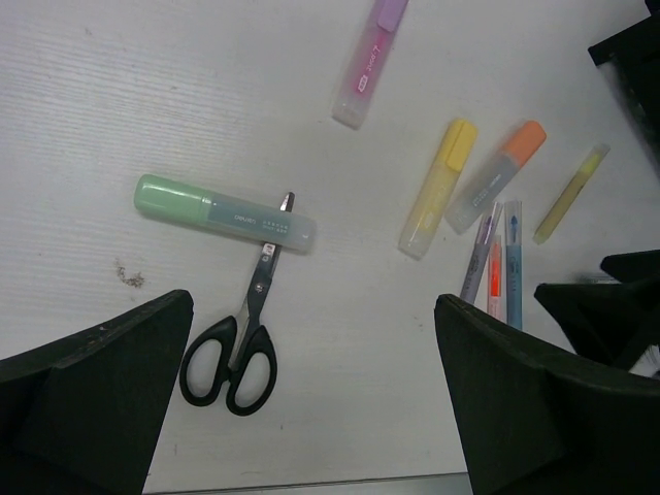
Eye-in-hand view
Suppose a fan blew on the green highlighter at (224, 213) from the side that faces the centre of the picture. Which way would it get pushed, right or left? Answer: Left
If I crop the image to keep only what lies left of the gripper, will the black-handled scissors at (242, 335) still be in the crop? Answer: Yes
If this photo were placed immediately to the left of another photo, would the green highlighter at (224, 213) be closer to the join than to this photo's outer edge? Answer: No
